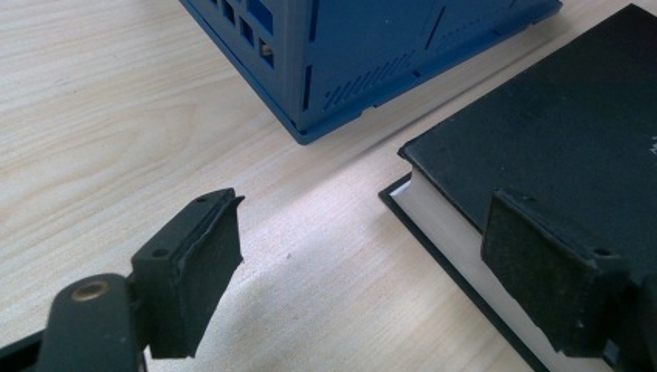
<question>Which has the larger depth value, the spot at pixel 48,86 or the spot at pixel 186,284?</question>
<answer>spot at pixel 48,86</answer>
<question>Compared with the spot at pixel 588,225, is the spot at pixel 123,132 closer to the camera? Write 1 for yes and 0 for no.</question>
<answer>0</answer>
<question>how far away is the spot at pixel 433,259 from the camera in this shot
(in cm)</question>
<answer>14.8</answer>
<question>Say how far the spot at pixel 433,259 is from the spot at pixel 48,86. (in cm)</question>
<answer>20.3</answer>
<question>Distance from the spot at pixel 123,132 to the spot at pixel 470,154 (cm)?</question>
<answer>15.6</answer>
<question>how far apart the spot at pixel 82,166 and the spot at pixel 186,284
(in cm)</question>
<answer>11.8</answer>
